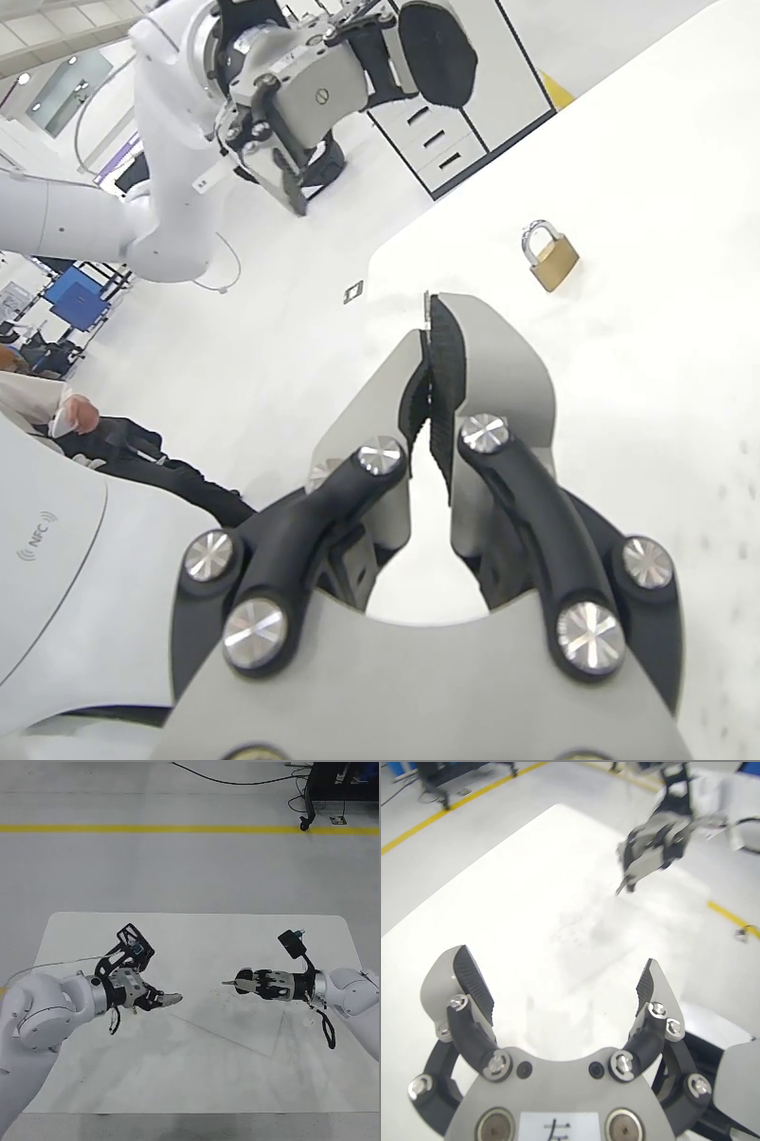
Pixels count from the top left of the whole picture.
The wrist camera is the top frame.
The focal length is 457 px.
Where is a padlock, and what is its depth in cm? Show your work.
Position in the image: (549, 258)
Edges: (530, 268), (564, 235)
Apparent size = sqrt((564 - 530)**2 + (268 - 235)**2) = 47 px
True size ~ 4.2 cm
Distance = focal length * true size / apparent size = 457 * 4.2 / 47 = 40.8 cm
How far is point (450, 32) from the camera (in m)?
0.23
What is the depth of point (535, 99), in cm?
196.7
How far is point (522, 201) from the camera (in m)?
0.55
